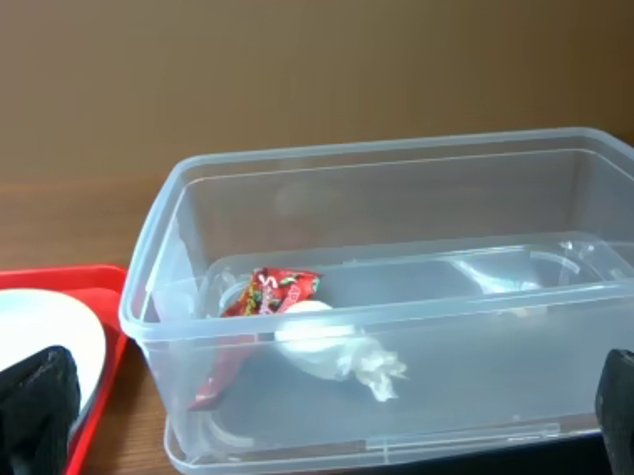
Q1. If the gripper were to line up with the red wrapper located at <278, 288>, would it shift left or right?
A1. Left

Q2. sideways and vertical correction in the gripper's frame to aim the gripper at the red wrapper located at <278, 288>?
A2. 44mm to the left; 163mm down

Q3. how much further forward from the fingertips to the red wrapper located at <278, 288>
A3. Around 247mm

